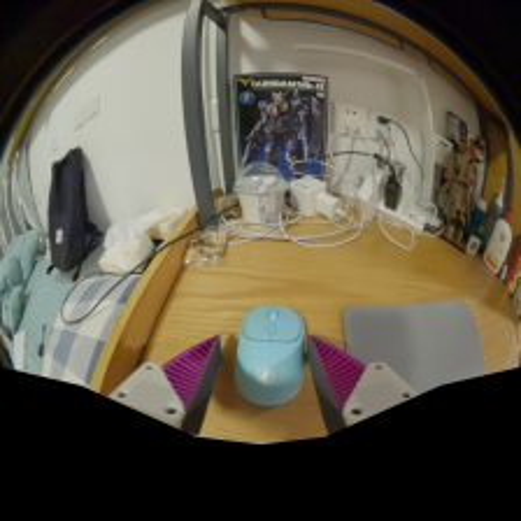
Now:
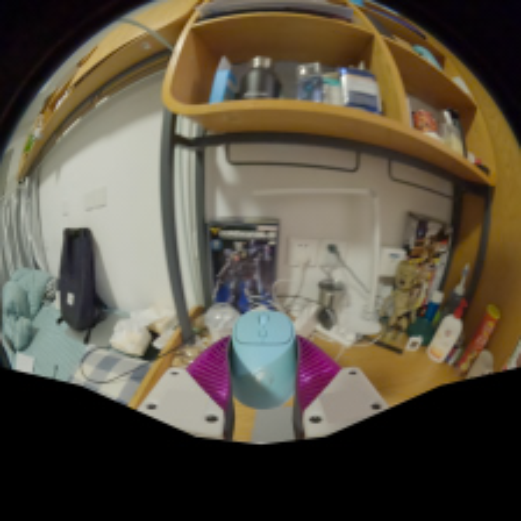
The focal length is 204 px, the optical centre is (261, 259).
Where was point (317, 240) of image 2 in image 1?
[366, 109]
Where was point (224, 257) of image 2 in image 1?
[258, 111]
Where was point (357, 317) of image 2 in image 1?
[413, 206]
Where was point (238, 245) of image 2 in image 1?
[277, 96]
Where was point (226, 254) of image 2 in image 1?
[261, 108]
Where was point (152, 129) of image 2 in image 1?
[159, 27]
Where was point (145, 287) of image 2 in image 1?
[145, 189]
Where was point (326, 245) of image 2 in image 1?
[376, 116]
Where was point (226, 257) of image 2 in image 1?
[261, 111]
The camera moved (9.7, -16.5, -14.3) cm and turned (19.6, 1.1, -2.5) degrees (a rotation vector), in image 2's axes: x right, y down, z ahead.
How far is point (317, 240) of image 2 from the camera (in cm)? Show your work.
In image 1: (366, 109)
Lens distortion: too large to triangulate
Depth by eye: about 58.8 cm
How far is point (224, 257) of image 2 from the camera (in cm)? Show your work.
In image 1: (258, 111)
Lens distortion: too large to triangulate
Depth by eye: about 55.8 cm
